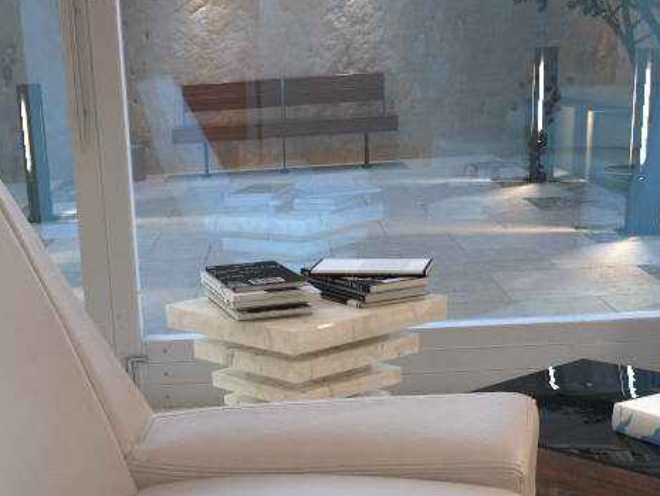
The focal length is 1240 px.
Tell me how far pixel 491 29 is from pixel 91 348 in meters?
2.27

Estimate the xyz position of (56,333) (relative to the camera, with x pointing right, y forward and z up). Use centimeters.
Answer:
(-43, 193, -13)

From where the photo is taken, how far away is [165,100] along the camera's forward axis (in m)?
3.95

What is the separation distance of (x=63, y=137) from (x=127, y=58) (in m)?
0.31

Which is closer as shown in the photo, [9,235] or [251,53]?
[9,235]

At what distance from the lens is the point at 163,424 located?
81.6 inches

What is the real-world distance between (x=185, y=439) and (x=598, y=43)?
2.37 meters

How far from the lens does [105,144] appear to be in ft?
12.8

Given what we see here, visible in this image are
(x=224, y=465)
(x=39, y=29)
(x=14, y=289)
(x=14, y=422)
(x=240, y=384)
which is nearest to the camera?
(x=14, y=422)

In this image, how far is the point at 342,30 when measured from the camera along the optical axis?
395 cm

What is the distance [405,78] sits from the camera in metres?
3.98

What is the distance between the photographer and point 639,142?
404cm

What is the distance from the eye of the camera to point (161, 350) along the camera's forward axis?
158 inches

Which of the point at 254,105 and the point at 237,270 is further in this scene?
the point at 254,105

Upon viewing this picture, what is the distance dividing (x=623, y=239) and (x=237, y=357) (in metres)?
1.57

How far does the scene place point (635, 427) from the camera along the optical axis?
244 cm

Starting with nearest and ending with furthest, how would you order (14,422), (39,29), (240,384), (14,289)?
(14,422) → (14,289) → (240,384) → (39,29)

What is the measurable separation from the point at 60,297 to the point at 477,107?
224cm

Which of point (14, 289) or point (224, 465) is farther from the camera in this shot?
point (224, 465)

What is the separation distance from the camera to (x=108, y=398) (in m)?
2.00

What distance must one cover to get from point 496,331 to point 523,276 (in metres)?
0.19

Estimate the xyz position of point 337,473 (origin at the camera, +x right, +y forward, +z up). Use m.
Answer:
(0.02, 2.02, -0.36)

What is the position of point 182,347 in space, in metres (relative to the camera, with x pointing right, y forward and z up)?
(-0.47, 4.01, -0.31)
